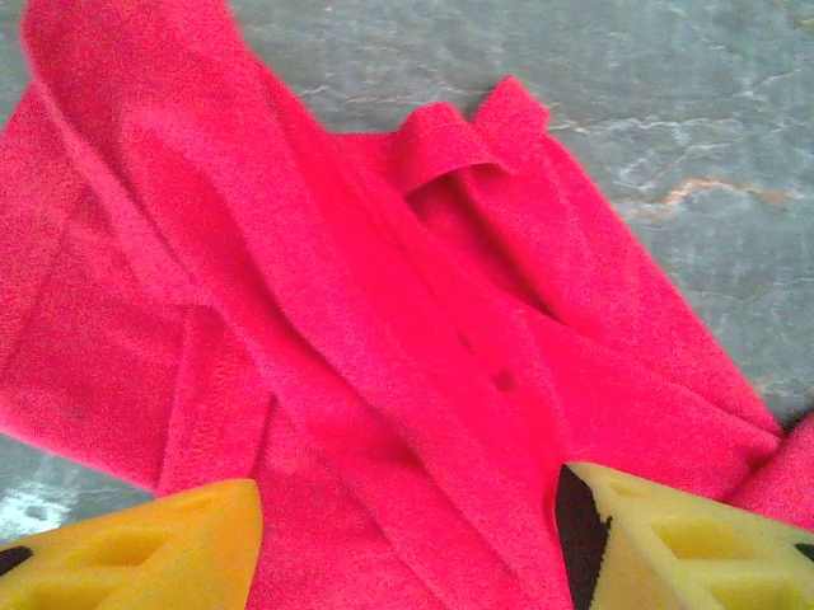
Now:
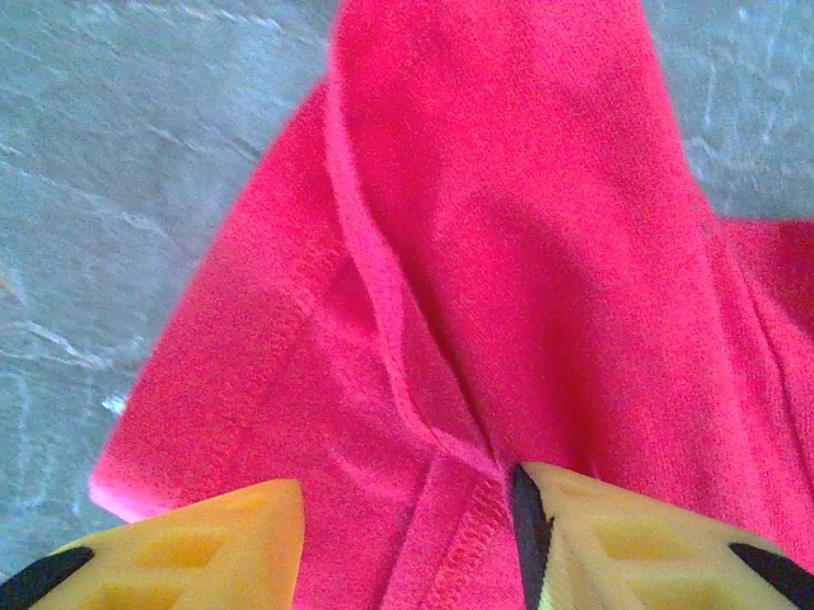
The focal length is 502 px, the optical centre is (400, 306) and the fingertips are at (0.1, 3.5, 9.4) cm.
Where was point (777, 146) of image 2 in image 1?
[380, 86]
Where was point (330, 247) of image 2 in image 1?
[68, 179]
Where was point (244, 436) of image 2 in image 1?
[27, 323]
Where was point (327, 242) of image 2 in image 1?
[65, 176]
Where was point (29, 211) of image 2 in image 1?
out of view
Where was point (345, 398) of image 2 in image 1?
[105, 288]
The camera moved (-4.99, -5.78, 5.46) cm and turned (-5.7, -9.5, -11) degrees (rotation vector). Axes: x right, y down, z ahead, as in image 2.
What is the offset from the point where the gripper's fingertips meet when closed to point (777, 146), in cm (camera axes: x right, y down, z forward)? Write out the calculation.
Match in image 1: (380, 86)
Lens distortion: small
Corrected for the turn = (380, 86) rotated by (5.7, 9.5, 11) degrees = (515, 28)
Disparity in x = 515 - 777 = -262 px
Pixels from centre = 515 - 400 = 115 px
Depth = (focal length * move right - pixels from centre * move ahead) / disparity = (502 * (-4.99) - 115 * 5.46) / (-262) = (-2504.98 - 627.9) / (-262) = -3132.88 / (-262) = 12.0 cm
Right of the camera: about 9.2 cm
Down from the camera: about -3.8 cm
Offset = (right, down, depth) - fingertips = (9.2, -3.8, 12.0) - (0.1, 3.5, 9.4) = (9.1, -7.3, 2.6) cm
Between the fingers? no
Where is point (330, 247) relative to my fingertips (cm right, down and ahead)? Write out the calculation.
Match in image 1: (68, 179)
Lens distortion: small
Corrected for the turn = (68, 179) rotated by (5.7, 9.5, 11) degrees = (200, 87)
Disparity in y = 87 - 247 = -160 px
Pixels from centre = 87 - 306 = -219 px
Depth = (focal length * move down - pixels from centre * move ahead) / disparity = (502 * (-5.78) - (-219) * 5.46) / (-160) = (-2901.56 - (-1195.74)) / (-160) = -1705.82 / (-160) = 10.7 cm
Right of the camera = (x - centre x) * depth / focal length = (330 - 400) * 10.7 / 502 = -1.5 cm
Down from the camera = (y - centre y) * depth / focal length = (247 - 306) * 10.7 / 502 = -1.3 cm
Offset = (right, down, depth) - fingertips = (-1.5, -1.3, 10.7) - (0.1, 3.5, 9.4) = (-1.6, -4.8, 1.3) cm
Between the fingers? no
